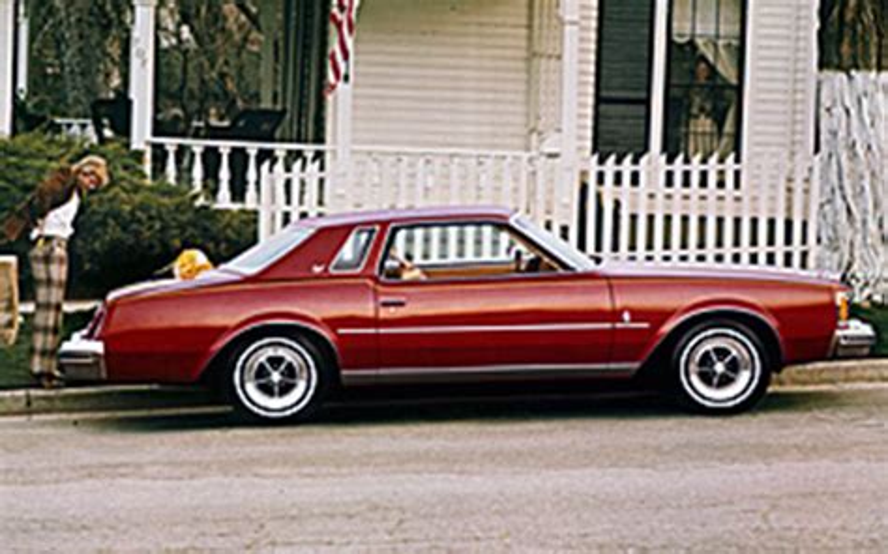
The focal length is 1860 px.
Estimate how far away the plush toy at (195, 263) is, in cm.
1335.2
